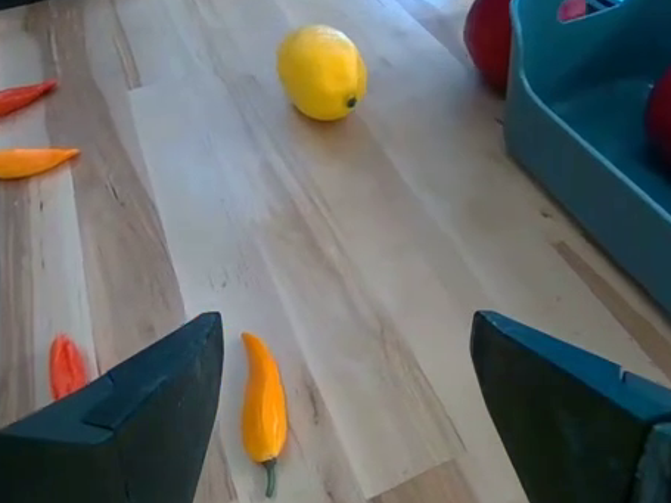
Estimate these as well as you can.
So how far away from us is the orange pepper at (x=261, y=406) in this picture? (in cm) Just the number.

18.9

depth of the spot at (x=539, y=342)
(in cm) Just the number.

8.9

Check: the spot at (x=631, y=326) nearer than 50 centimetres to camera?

Yes.

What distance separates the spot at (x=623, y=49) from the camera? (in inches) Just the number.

11.4

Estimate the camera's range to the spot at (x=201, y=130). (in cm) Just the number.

30.0

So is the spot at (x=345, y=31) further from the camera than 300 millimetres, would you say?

Yes.

